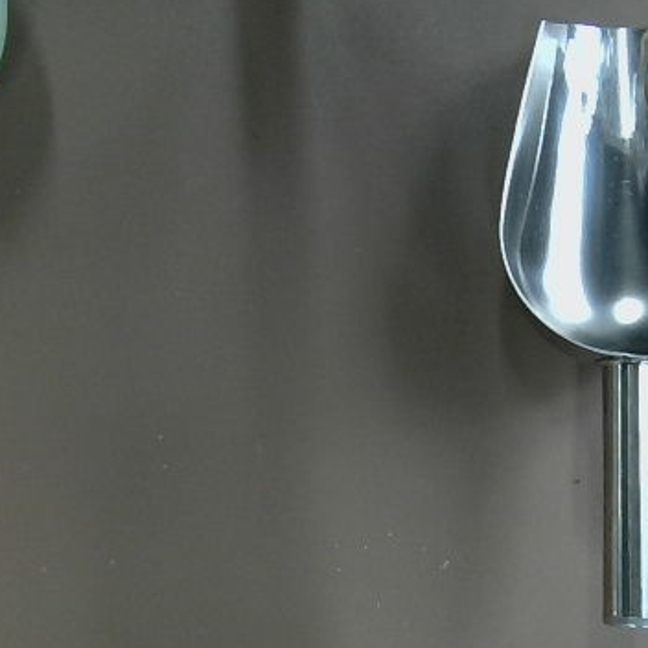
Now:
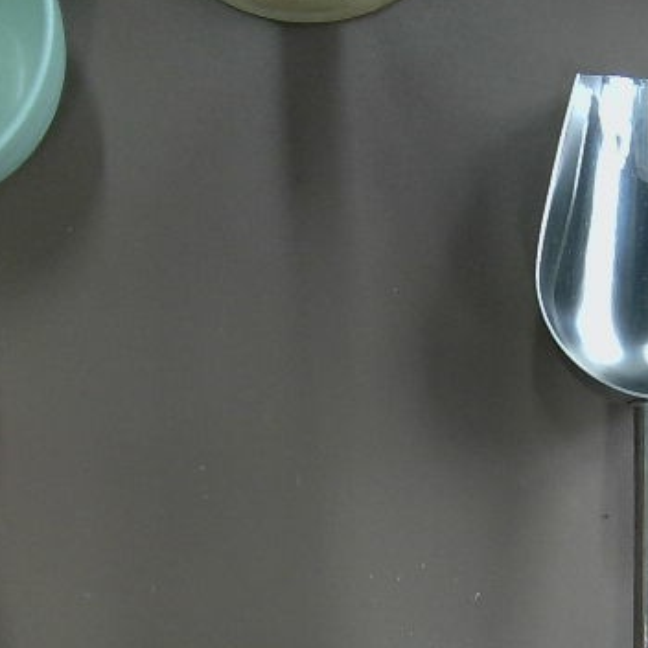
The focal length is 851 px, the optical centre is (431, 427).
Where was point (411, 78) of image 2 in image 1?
[371, 29]
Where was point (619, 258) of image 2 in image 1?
[587, 214]
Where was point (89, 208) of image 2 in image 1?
[37, 168]
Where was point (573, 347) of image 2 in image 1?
[540, 305]
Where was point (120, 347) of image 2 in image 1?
[72, 312]
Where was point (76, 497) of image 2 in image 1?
[29, 469]
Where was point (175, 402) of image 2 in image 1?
[131, 369]
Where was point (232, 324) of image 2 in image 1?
[189, 288]
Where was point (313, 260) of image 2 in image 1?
[272, 220]
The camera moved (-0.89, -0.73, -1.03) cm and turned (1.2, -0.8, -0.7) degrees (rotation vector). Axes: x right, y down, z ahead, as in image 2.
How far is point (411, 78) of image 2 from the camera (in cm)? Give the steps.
Match in image 1: (371, 29)
Lens distortion: small
With the camera's turn undone = (371, 29) rotated by (-1.2, 0.8, 0.7) degrees = (388, 50)
Disparity in y = 50 - 78 = -28 px
Pixels from centre = 50 - 427 = -377 px
Depth = (focal length × move down - pixels from centre × move ahead) / disparity = (851 × (-0.73) - (-377) × (-1.03)) / (-28) = (-621.23 - 388.31) / (-28) = -1009.54 / (-28) = 36.1 cm
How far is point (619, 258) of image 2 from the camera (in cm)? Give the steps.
Match in image 1: (587, 214)
Lens distortion: small
With the camera's turn undone = (587, 214) rotated by (-1.2, 0.8, 0.7) degrees = (601, 234)
Disparity in y = 234 - 258 = -24 px
Pixels from centre = 234 - 427 = -193 px
Depth = (focal length × move down - pixels from centre × move ahead) / disparity = (851 × (-0.73) - (-193) × (-1.03)) / (-24) = (-621.23 - 198.79) / (-24) = -820.02 / (-24) = 34.2 cm
